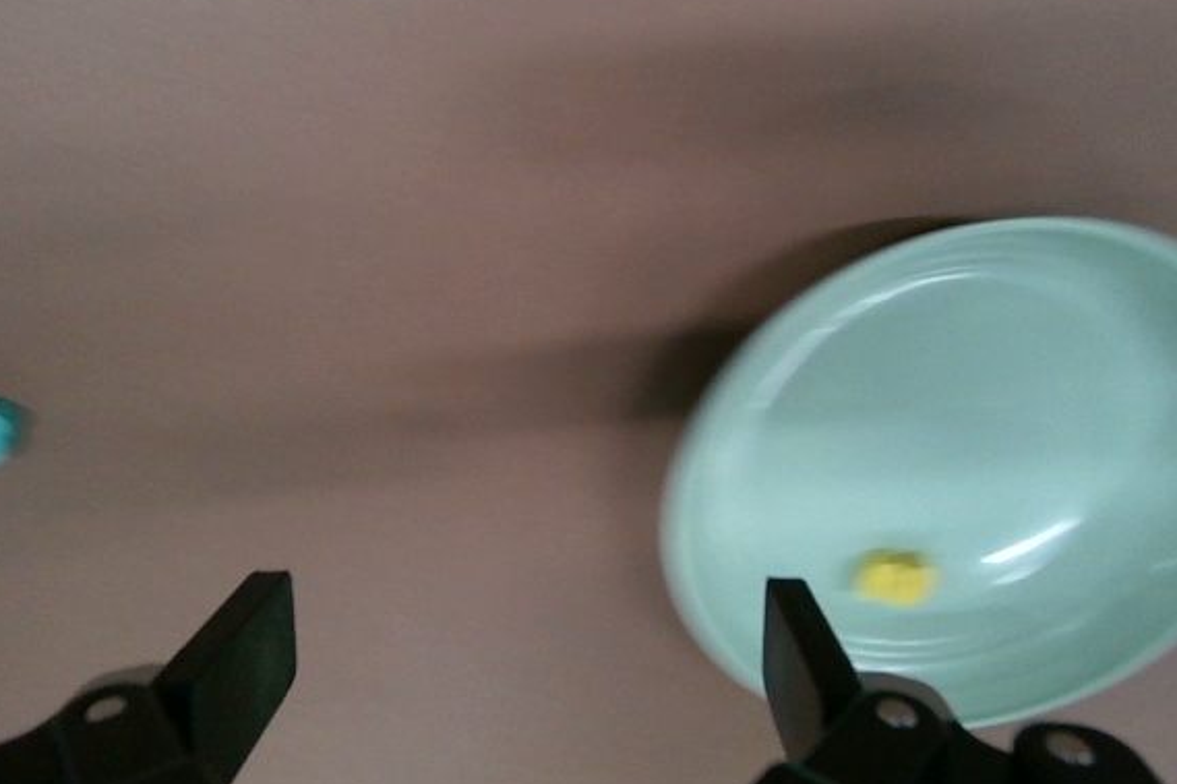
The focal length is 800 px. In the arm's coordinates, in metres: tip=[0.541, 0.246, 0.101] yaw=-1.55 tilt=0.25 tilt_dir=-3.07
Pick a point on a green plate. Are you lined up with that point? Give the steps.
Green plate: pixel (1000, 404)
Where the gripper would land: (547, 367)
Offset right in the picture ≈ 0.153 m
Offset up in the picture ≈ -0.014 m
Picture right, in the arm's axes = (cos(yaw), sin(yaw)) = (cos(-1.55), sin(-1.55)) = (0.021, -1.000)
Picture up, in the arm's axes = (-sin(yaw), cos(yaw)) = (1.000, 0.021)
Move = offset right · picture right + offset up · picture up = 0.153 · (0.021, -1.000) + (-0.014) · (1.000, 0.021) = (-0.011, -0.153) m
Target = tip + move = (0.541, 0.246) + (-0.011, -0.153) = (0.530, 0.093) m
Length of the move = √((-0.011)² + (-0.153)²) = 0.153 m
Lined up (within 0.02 m)? 0.153 ≥ 0.02, so no
